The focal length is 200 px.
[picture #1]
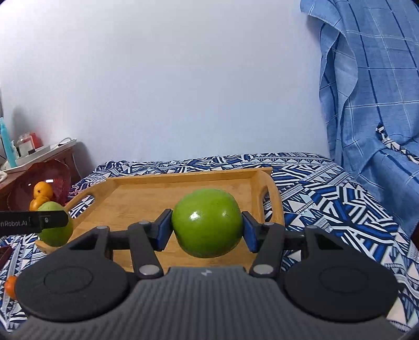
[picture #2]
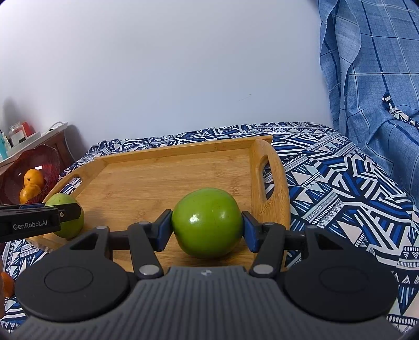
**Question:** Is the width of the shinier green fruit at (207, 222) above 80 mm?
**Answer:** no

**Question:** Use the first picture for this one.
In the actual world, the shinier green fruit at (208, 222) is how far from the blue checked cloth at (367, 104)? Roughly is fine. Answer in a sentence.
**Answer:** That's roughly 563 mm.

